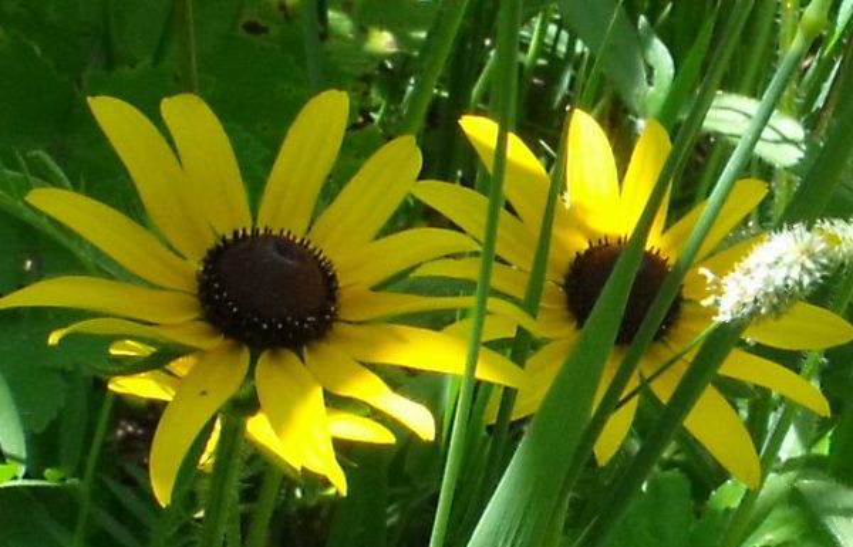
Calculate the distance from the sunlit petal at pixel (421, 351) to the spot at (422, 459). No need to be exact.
7 cm
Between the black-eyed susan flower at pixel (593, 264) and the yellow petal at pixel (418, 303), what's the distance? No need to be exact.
4 cm
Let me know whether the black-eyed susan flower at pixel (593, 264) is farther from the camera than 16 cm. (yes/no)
yes
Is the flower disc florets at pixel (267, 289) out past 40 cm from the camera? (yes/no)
no
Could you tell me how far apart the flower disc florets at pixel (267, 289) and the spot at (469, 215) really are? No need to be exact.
3 cm
